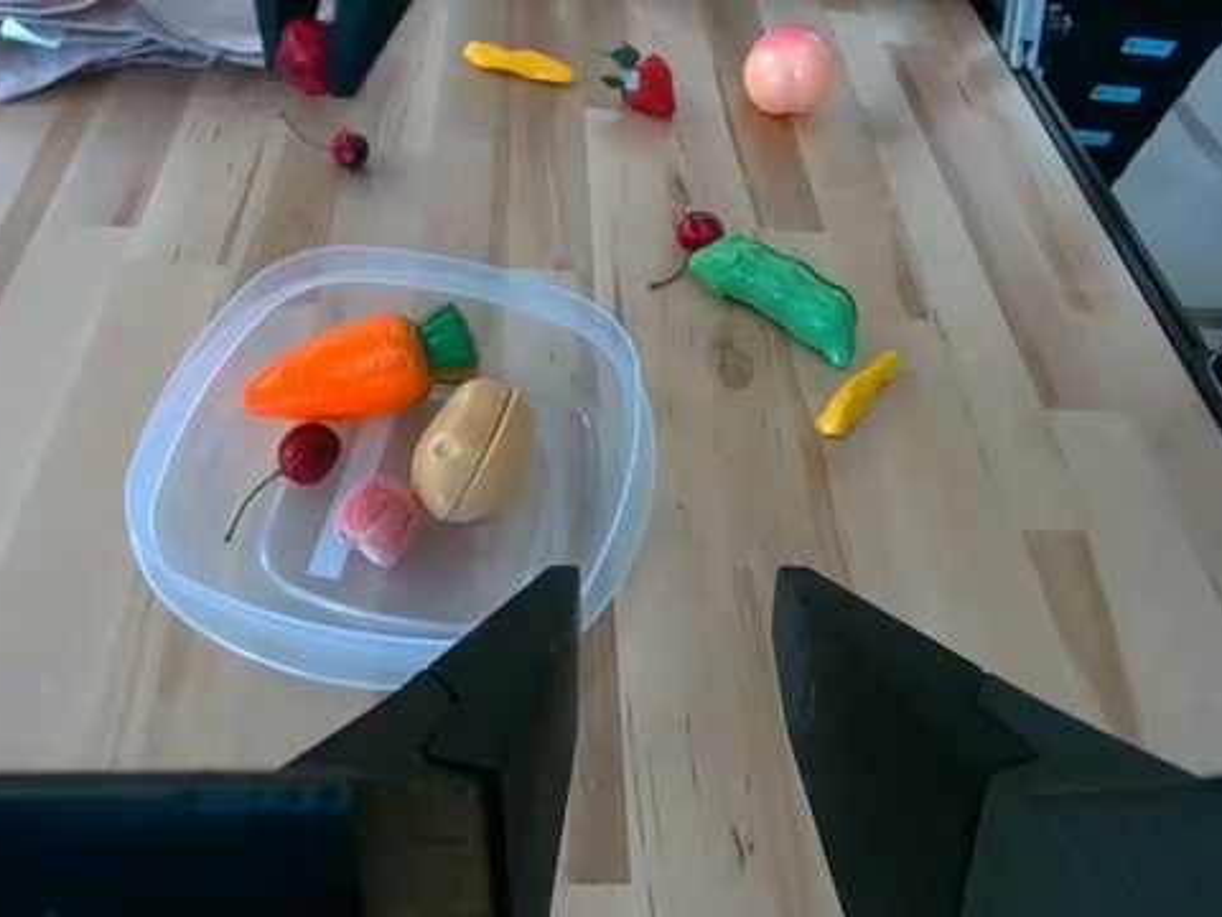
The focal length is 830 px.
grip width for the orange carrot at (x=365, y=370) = 3.6 centimetres
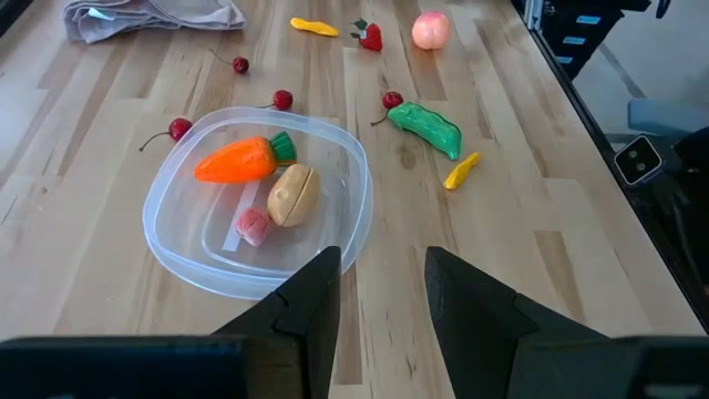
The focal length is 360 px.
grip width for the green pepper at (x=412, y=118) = 3.0 centimetres
